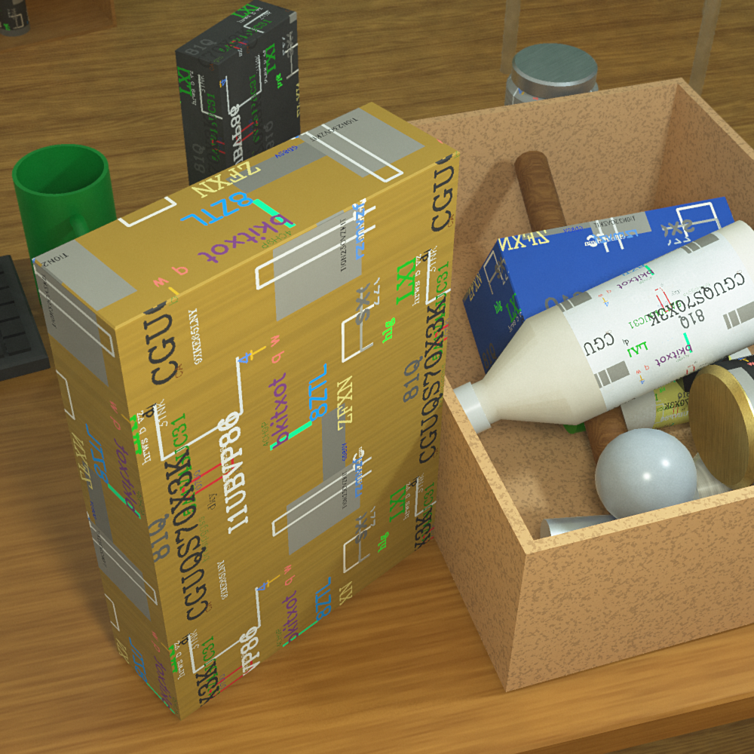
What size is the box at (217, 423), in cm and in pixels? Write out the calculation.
Actual span ≈ 20.3 cm
Edge pixels: (75, 454), (444, 374)
Apparent span = √((444 − 75)² + (454 − 374)²) = 378 px
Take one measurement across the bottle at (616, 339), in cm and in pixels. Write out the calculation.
Actual span ≈ 6.7 cm
Edge pixels: (592, 288), (642, 394)
Apparent span = √((642 − 592)² + (394 − 288)²) = 117 px
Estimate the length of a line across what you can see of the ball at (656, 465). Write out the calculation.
Actual span ≈ 5.5 cm
Edge pixels: (595, 481), (691, 457)
Apparent span = √((691 − 595)² + (481 − 457)²) = 99 px
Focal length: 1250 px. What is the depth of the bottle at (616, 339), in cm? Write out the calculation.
Distance = focal length × actual span / apparent span = 1250 × 6.7 / 117 = 71.6 cm
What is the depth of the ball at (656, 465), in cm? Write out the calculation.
Distance = focal length × actual span / apparent span = 1250 × 5.5 / 99 = 69.4 cm
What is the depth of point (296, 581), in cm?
68.8
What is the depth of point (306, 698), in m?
0.694
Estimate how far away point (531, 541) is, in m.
0.621
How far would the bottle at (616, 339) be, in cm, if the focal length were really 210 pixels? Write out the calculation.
Distance = focal length × actual span / apparent span = 210 × 6.7 / 117 = 12.0 cm
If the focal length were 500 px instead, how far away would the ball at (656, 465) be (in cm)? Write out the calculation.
Distance = focal length × actual span / apparent span = 500 × 5.5 / 99 = 27.8 cm
